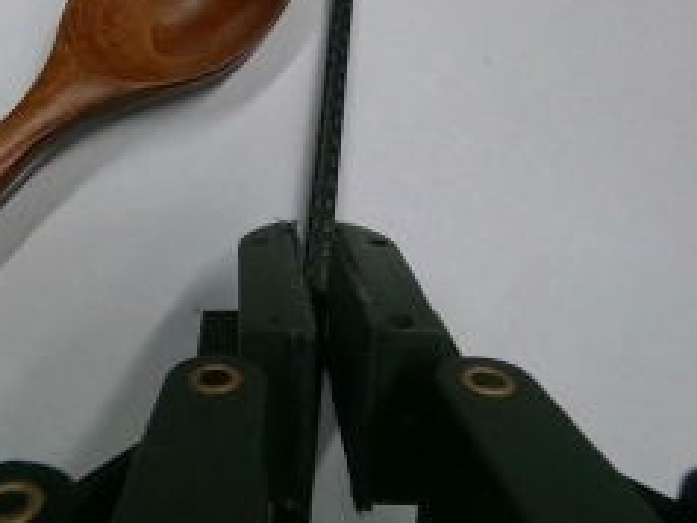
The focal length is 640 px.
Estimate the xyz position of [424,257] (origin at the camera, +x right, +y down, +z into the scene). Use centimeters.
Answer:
(1.4, -0.1, 12.7)

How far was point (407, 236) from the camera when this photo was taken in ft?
0.421

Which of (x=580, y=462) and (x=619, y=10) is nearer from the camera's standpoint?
(x=580, y=462)

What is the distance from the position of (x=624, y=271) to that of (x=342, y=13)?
8.3 cm

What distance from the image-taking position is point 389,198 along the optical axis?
0.432 ft

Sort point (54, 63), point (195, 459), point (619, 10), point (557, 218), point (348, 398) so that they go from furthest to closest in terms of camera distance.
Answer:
point (619, 10), point (557, 218), point (54, 63), point (348, 398), point (195, 459)

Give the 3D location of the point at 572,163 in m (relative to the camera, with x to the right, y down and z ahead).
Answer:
(0.048, -0.022, 0.146)

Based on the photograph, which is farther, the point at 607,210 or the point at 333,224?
the point at 607,210

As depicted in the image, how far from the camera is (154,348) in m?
0.107

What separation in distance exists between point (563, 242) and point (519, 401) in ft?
0.236

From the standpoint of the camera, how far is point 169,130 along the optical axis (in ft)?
0.420

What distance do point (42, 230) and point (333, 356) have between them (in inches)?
2.42

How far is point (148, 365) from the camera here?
4.17 inches

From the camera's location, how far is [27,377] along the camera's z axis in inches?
3.95

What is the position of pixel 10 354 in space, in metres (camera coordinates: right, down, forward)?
(-0.057, 0.016, 0.101)

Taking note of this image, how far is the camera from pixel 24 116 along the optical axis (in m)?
0.109

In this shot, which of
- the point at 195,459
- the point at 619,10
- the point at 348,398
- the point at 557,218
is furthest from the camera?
the point at 619,10

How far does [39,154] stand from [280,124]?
0.049m

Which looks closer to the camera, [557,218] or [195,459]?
[195,459]

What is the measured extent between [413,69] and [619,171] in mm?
50

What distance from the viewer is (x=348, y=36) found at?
0.147 meters

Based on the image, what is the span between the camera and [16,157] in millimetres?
107
